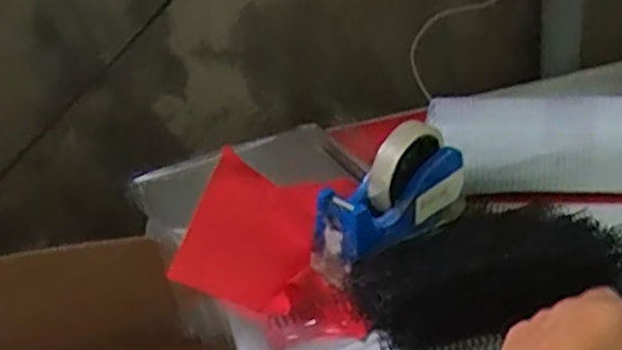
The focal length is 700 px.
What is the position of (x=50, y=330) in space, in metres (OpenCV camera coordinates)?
(-0.261, 0.156, 0.713)

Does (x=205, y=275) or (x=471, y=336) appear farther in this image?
(x=205, y=275)

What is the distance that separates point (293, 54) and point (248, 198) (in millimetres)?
393

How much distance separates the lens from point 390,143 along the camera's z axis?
613 millimetres

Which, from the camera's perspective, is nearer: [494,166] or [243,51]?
[494,166]

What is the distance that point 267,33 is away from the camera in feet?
3.129

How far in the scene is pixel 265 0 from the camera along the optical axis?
0.943 meters

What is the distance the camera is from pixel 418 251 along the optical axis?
1.735ft

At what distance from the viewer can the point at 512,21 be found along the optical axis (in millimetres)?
1063

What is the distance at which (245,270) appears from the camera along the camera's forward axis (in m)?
0.653

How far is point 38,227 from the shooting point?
104.8 centimetres

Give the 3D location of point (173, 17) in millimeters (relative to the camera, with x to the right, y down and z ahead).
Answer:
(-155, -178, 796)

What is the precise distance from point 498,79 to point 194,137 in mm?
486

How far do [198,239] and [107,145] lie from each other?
0.382 m

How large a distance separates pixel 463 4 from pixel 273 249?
1.812ft

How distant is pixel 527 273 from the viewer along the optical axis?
0.547 meters

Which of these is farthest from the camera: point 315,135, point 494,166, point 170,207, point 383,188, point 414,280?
point 315,135

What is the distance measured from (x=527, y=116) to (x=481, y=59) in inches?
16.31

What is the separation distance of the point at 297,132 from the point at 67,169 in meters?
0.307

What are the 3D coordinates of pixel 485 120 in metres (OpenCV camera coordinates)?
(0.176, -0.055, 0.704)

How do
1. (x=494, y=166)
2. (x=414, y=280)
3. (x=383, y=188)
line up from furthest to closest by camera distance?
(x=494, y=166) → (x=383, y=188) → (x=414, y=280)

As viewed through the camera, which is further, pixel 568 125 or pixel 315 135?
pixel 315 135

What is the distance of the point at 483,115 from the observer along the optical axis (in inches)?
27.96
